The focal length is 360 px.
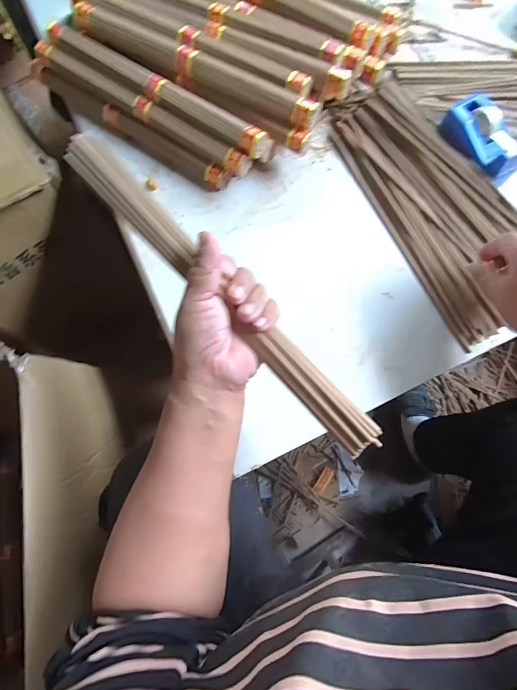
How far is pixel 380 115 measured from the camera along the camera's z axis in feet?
1.417

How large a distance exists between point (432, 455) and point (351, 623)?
1.618ft

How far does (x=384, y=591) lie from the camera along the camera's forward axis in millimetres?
212

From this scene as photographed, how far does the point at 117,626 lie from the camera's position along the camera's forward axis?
0.756 ft

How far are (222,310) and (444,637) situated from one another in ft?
0.765

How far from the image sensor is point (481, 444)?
1.591 ft

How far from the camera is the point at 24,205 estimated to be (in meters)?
0.513

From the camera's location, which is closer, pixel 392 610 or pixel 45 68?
pixel 392 610

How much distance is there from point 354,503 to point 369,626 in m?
0.581

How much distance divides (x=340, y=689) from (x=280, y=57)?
1.782 ft

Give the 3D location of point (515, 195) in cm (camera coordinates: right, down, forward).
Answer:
(31.4, -18.2, 43.4)

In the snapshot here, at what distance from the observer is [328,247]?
16.64 inches

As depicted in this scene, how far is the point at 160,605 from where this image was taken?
0.787ft

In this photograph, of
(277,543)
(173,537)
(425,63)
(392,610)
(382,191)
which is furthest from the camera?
(277,543)

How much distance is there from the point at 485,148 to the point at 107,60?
0.459 m

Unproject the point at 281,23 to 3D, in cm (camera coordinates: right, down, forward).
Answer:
(2.7, -37.7, 41.8)

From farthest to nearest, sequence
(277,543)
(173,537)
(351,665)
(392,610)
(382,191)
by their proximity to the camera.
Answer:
(277,543) → (382,191) → (173,537) → (392,610) → (351,665)

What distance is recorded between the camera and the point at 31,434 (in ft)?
1.221

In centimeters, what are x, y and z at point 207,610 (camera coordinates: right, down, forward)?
(-3.7, 19.4, 26.0)

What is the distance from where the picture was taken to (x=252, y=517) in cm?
35.7

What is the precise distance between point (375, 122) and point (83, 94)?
1.221 feet

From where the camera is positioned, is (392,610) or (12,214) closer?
(392,610)
